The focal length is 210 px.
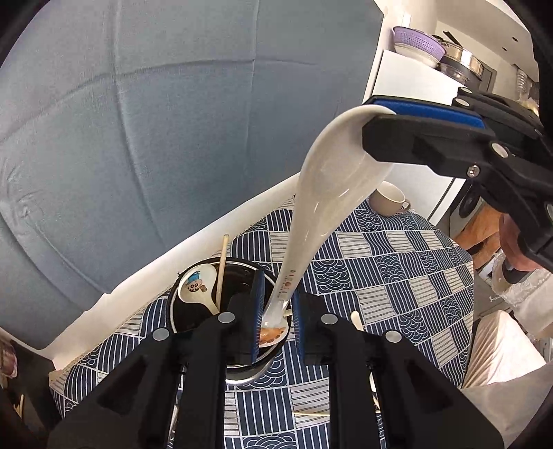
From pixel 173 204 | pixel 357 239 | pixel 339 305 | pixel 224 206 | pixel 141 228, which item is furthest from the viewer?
pixel 357 239

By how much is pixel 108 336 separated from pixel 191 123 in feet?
1.165

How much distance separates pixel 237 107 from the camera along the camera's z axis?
0.956ft

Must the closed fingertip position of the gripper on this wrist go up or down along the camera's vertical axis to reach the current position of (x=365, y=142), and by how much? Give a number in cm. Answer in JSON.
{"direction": "up", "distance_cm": 6.2}

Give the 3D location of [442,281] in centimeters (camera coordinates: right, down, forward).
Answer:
(41.9, 14.3, 39.9)

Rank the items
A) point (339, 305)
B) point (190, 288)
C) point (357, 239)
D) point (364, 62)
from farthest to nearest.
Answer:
point (364, 62) > point (357, 239) > point (339, 305) > point (190, 288)

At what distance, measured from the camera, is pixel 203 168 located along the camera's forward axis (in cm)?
31.4

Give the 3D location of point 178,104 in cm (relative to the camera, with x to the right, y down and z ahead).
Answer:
(-12.1, -15.0, 21.5)

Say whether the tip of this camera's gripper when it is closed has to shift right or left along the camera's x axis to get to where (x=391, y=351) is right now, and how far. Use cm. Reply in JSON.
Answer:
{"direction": "right", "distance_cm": 4.0}

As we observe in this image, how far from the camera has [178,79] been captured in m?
0.192

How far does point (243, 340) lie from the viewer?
70 mm

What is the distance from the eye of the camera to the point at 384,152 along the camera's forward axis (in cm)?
6.1

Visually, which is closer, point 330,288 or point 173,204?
point 173,204

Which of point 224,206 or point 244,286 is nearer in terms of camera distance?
point 244,286

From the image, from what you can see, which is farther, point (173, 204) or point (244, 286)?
point (173, 204)

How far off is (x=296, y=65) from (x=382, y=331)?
515 millimetres

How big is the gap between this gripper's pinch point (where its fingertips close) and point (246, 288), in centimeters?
8.6

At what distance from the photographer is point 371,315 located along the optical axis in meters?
0.332

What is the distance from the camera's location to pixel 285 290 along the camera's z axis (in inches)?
4.08

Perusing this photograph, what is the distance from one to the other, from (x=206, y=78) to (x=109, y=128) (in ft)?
0.453

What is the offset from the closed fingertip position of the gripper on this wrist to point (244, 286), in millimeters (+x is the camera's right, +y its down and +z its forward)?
(-31, 27, 74)

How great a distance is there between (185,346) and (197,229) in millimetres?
352

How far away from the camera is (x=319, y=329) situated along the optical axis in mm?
75

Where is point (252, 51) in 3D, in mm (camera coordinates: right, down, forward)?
(-34, -258, 238)

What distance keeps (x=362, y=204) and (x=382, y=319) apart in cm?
33.2

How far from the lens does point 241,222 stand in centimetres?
45.4

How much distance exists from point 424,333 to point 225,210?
48.5 cm
